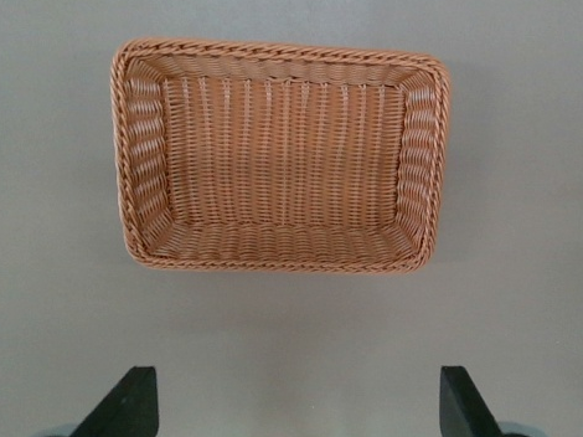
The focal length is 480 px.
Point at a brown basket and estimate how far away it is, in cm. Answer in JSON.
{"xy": [272, 158], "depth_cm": 56.2}
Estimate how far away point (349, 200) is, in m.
0.58
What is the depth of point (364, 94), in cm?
55.0
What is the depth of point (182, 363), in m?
0.63
